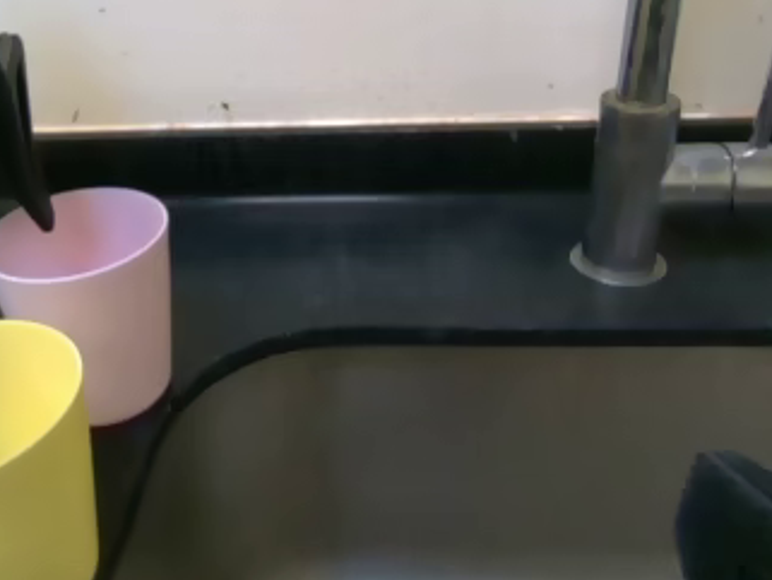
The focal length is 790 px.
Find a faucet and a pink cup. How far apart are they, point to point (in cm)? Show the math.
Faucet: at (655, 174), depth ≈ 38.2 cm
Pink cup: at (116, 299), depth ≈ 30.3 cm
Difference in the image plane ≈ 24.8 cm
Depth difference = 38.2 - 30.3 = 7.9 cm
Total distance = √(difference in the image plane² + depth difference²) = √(24.8² + 7.9²) = 26.0 cm
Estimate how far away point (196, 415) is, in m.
0.346
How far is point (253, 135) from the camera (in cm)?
48.5
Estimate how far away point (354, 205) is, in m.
0.487
